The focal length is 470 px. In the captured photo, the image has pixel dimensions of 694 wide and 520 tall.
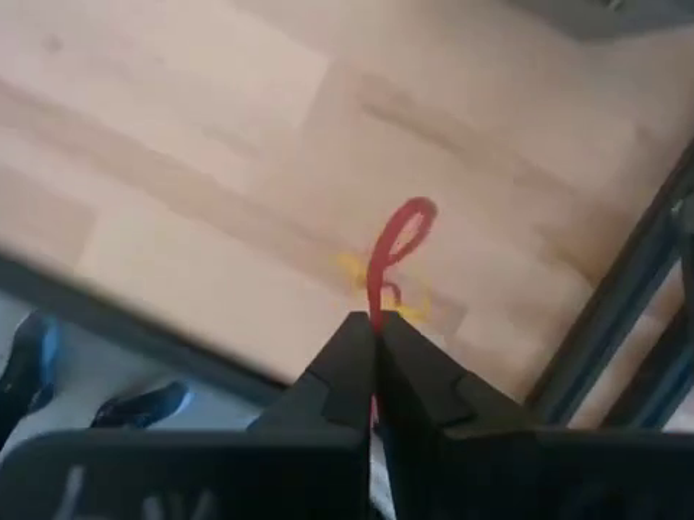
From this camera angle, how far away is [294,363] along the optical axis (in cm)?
30.4

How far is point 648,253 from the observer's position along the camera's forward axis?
278 millimetres

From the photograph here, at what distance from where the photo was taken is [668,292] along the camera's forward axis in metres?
0.295

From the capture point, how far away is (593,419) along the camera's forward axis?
0.309 metres

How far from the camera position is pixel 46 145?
10.52 inches

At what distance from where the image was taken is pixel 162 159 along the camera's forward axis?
27.1 centimetres

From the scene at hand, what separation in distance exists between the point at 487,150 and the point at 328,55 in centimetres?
10.6

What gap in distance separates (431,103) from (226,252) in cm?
14.9

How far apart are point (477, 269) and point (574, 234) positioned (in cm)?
6.1

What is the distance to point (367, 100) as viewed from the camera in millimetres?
267

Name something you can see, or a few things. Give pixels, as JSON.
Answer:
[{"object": "red band", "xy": [404, 237]}]

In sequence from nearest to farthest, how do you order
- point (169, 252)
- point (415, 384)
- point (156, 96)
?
point (415, 384) → point (156, 96) → point (169, 252)

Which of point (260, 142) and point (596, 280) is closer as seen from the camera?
point (260, 142)

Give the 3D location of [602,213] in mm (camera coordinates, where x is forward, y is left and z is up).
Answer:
(287, -153, 28)

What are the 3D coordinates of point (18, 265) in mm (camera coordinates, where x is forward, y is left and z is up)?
(283, 206, -3)

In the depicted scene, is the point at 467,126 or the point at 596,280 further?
the point at 596,280

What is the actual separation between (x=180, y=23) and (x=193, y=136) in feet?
0.200

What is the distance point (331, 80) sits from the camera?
0.867 ft
